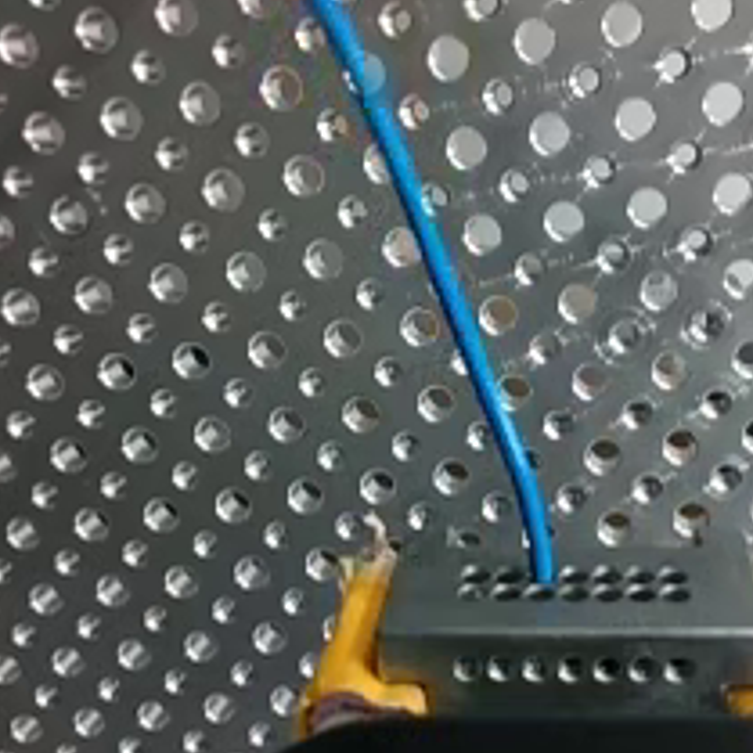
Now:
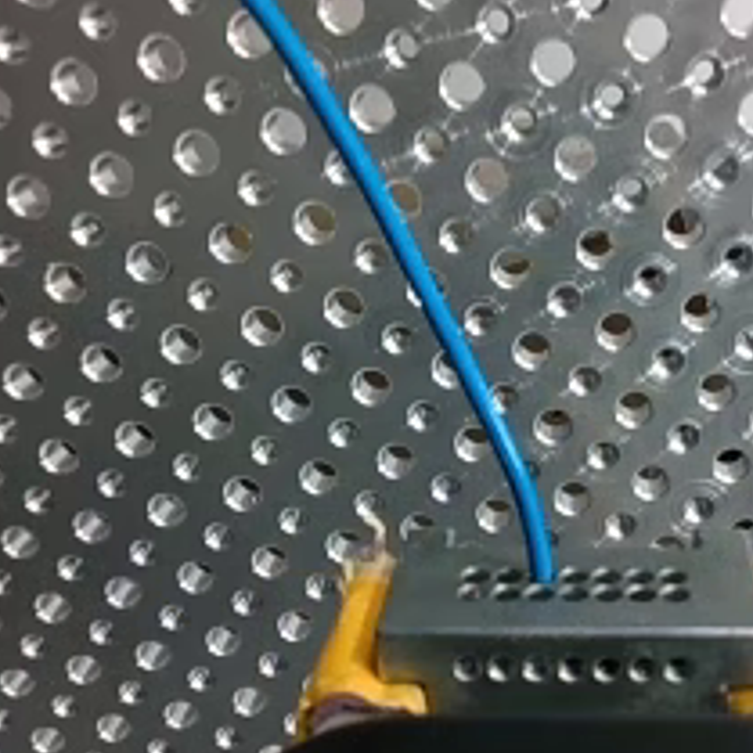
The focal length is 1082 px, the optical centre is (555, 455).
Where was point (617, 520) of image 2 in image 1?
hidden
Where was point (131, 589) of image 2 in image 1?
[120, 588]
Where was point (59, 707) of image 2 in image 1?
[41, 697]
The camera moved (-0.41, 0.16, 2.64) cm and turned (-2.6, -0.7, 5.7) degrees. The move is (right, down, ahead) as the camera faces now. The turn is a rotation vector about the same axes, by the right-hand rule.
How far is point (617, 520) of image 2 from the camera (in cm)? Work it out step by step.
Match in image 1: hidden, so can't triangulate
Estimated depth ≈ 27.7 cm
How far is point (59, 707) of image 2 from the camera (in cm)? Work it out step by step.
Match in image 1: (41, 697)
Lens distortion: small
Without the rotation = (41, 697) rotated by (2.6, 0.7, -5.7) degrees = (86, 693)
Shift in x = 86 − 59 = 27 px
Pixels from centre = 86 − 555 = -469 px
Depth = (focal length × move right − pixels from centre × move ahead) ÷ shift = (1082 × (-0.41) − (-469) × 2.64) ÷ 27 = (-443.62 − (-1238.16)) ÷ 27 = 794.54 ÷ 27 = 29.4 cm
